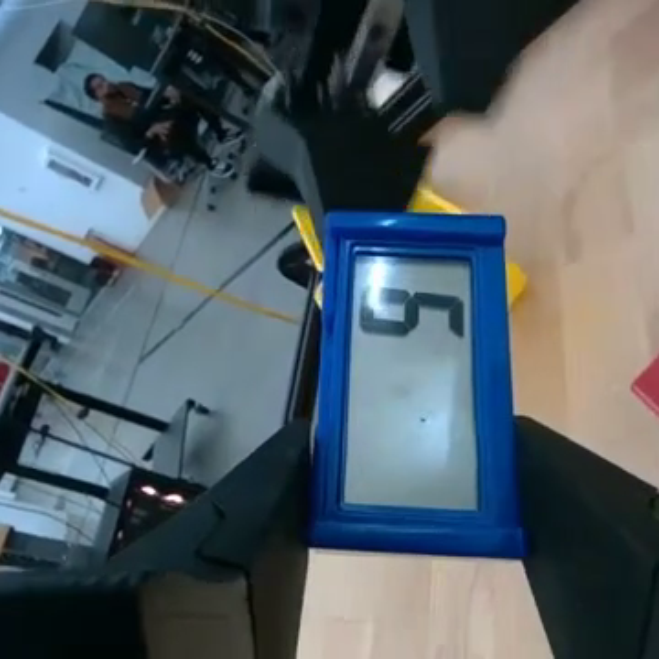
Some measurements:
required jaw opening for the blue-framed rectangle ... 32 mm.
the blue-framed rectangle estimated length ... 57 mm.
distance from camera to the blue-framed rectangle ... 98 mm.
